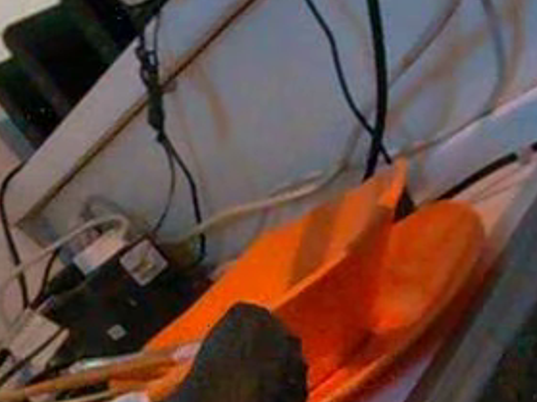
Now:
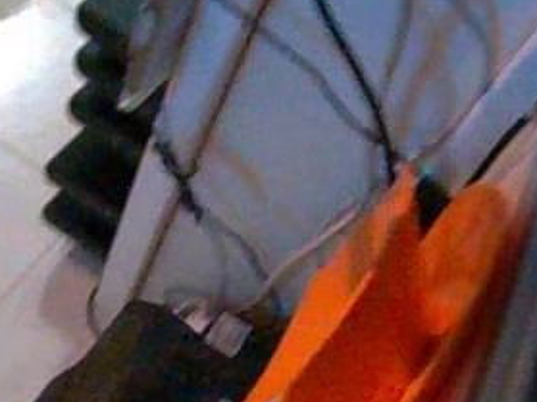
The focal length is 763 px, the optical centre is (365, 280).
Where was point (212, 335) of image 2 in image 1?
[126, 259]
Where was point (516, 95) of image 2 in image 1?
[512, 131]
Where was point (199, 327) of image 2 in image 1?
[115, 248]
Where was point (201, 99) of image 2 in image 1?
[202, 20]
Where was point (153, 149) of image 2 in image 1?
[133, 52]
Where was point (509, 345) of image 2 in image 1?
[453, 367]
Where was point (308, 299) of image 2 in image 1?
[247, 257]
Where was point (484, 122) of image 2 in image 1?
[473, 144]
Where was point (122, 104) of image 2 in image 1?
out of view
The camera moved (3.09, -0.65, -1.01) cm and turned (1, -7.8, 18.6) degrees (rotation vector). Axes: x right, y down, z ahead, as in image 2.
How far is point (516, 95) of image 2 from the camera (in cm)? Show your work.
Same point in image 1: (512, 131)
Lens distortion: small
Without the rotation = (512, 131) rotated by (-1, 7.8, -18.6) degrees = (565, 83)
Parallax in x = 565 − 516 = 49 px
Pixels from centre = 565 − 365 = 200 px
Depth = (focal length × move right − pixels from centre × move ahead) / parallax = (763 × 3.09 − 200 × (-1.01)) / 49 = (2357.67 − (-202)) / 49 = 2559.67 / 49 = 52.2 cm
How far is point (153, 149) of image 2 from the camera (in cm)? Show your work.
Same point in image 1: (133, 52)
Lens distortion: small
Without the rotation = (133, 52) rotated by (-1, 7.8, -18.6) degrees = (186, 140)
Parallax in x = 186 − 153 = 33 px
Pixels from centre = 186 − 365 = -179 px
Depth = (focal length × move right − pixels from centre × move ahead) / parallax = (763 × 3.09 − (-179) × (-1.01)) / 33 = (2357.67 − 180.79) / 33 = 2176.88 / 33 = 66.0 cm
